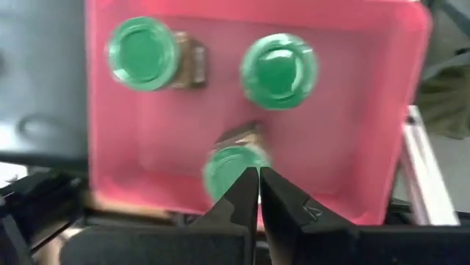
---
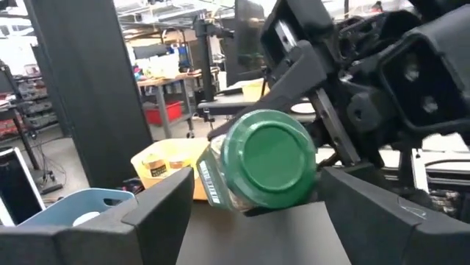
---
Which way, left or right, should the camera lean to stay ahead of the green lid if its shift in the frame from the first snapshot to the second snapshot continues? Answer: right
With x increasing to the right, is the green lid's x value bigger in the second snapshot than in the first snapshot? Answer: yes
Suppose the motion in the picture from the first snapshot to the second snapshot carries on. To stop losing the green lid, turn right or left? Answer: right
